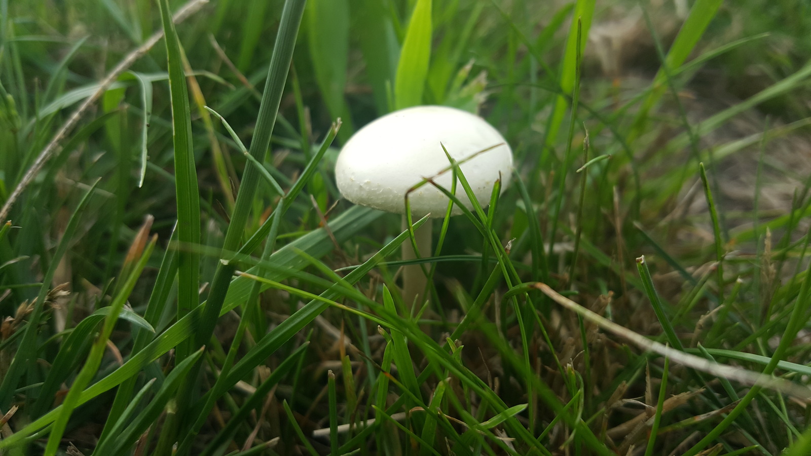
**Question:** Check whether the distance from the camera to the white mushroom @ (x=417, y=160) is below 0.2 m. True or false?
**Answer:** true

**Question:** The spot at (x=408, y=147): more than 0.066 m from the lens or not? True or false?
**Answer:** true

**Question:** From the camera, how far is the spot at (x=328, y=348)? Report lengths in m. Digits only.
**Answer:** 0.129

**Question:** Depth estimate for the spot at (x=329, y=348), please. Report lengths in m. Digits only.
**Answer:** 0.127

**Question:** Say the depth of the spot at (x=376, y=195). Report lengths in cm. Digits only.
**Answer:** 11.0

